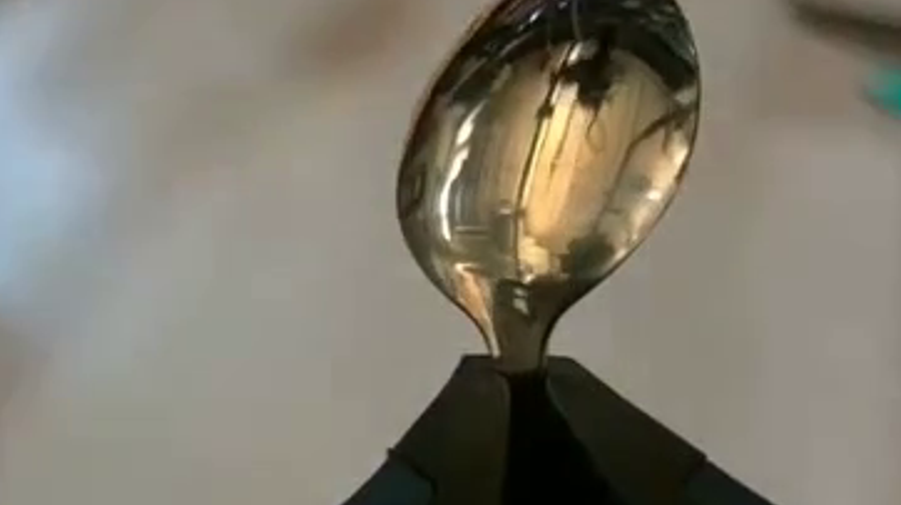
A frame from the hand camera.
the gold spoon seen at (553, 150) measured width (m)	0.035
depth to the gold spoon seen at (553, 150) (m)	0.106
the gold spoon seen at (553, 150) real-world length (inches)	2.0
